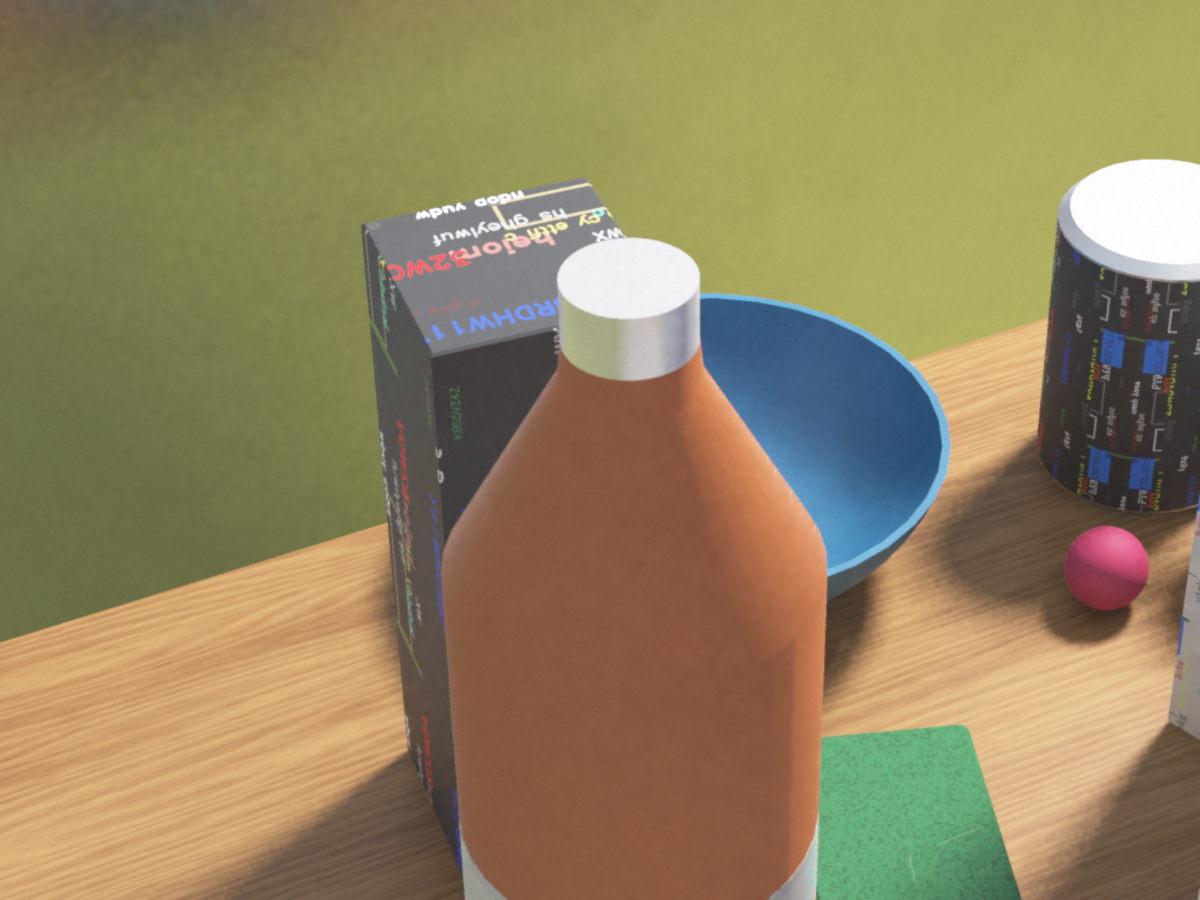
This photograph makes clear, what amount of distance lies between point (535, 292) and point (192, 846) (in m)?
0.239

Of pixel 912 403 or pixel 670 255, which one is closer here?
pixel 670 255

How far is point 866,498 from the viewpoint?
0.996 meters

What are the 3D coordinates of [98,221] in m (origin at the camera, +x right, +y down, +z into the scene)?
(-0.205, -0.094, 1.139)

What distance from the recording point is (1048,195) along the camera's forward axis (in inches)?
53.90

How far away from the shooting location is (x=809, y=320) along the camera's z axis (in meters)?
1.026

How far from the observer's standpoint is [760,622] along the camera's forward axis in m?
0.606

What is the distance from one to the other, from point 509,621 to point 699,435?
0.193 feet

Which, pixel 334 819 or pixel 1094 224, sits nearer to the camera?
pixel 334 819

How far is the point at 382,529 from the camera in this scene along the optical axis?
1012 millimetres

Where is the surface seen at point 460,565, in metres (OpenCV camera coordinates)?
(-0.031, 0.026, 0.623)

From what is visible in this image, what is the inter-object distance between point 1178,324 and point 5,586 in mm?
543

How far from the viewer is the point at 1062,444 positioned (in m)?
1.006

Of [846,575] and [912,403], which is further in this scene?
[912,403]

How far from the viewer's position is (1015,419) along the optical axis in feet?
3.461

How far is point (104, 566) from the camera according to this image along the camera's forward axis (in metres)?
1.240

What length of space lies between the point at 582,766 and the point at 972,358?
1.659 ft

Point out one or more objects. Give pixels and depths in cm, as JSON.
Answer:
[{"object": "bottle", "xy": [635, 622], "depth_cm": 59.7}]
